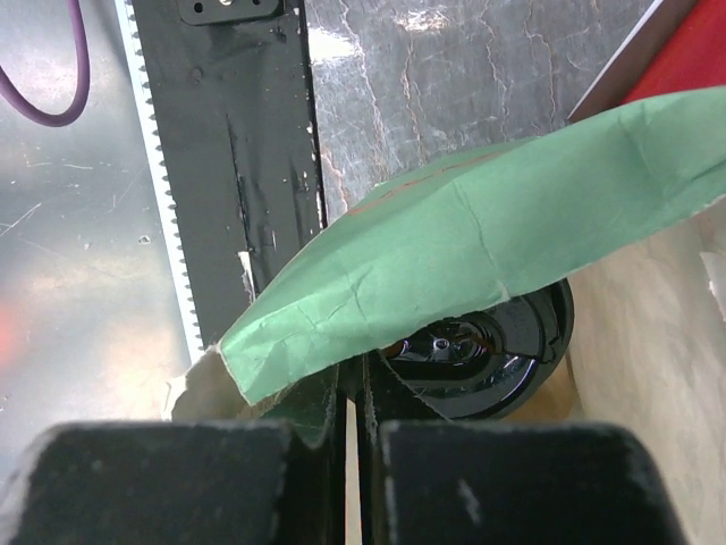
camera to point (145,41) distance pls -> 30.8 cm
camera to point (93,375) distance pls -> 39.9 cm
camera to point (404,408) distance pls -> 8.1 cm
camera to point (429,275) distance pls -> 7.9 cm
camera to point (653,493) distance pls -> 3.1 cm
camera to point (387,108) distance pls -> 30.5 cm
